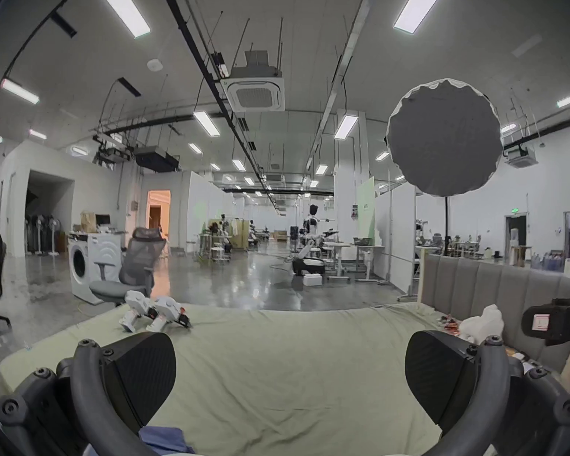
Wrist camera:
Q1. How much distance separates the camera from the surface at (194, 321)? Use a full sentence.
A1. From where the picture was taken, the surface at (194, 321) is about 0.97 meters away.

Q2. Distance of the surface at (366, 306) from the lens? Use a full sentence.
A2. The surface at (366, 306) lies at roughly 2.53 meters from the camera.

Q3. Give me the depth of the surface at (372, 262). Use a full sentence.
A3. The depth of the surface at (372, 262) is 4.52 meters.

